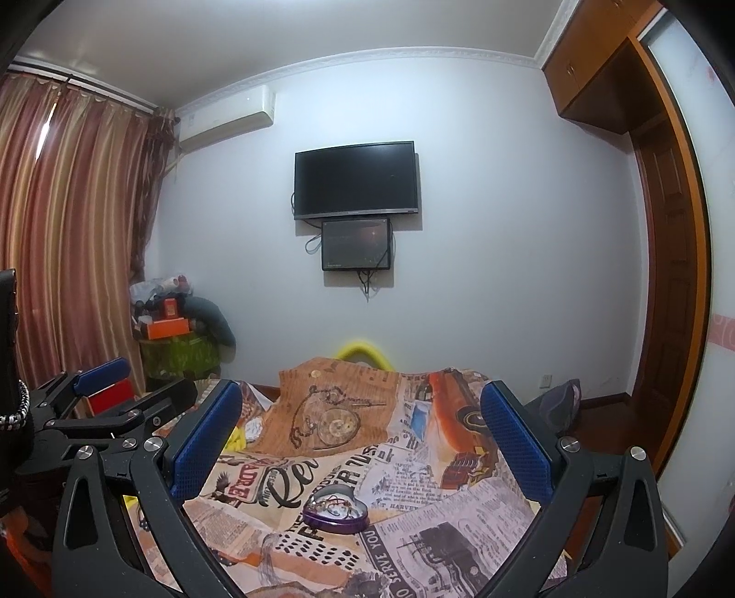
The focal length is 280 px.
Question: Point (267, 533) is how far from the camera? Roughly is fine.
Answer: 0.3 m

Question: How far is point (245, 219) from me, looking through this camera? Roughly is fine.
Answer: 1.7 m

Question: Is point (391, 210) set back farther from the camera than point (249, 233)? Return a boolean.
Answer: false

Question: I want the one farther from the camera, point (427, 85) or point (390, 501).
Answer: point (427, 85)

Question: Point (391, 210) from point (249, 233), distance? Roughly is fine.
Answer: 0.9 m

